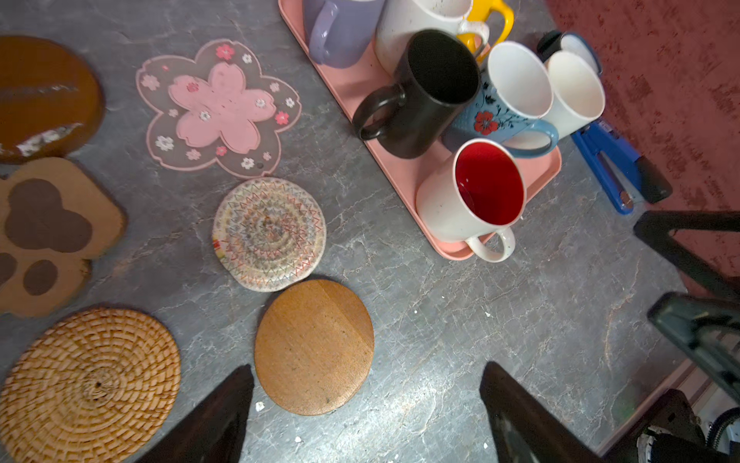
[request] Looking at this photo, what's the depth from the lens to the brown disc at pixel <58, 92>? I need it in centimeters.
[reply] 22.5 centimeters
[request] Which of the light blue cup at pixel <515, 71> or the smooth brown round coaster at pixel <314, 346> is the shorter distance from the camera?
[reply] the smooth brown round coaster
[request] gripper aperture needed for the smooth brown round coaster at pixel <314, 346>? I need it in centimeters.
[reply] 10.8 centimeters
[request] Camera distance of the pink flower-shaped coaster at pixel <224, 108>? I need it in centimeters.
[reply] 27.3 centimeters
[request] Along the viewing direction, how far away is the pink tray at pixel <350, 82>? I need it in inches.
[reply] 12.8 inches
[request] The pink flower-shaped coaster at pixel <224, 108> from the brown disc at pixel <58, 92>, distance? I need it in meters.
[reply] 0.128 meters
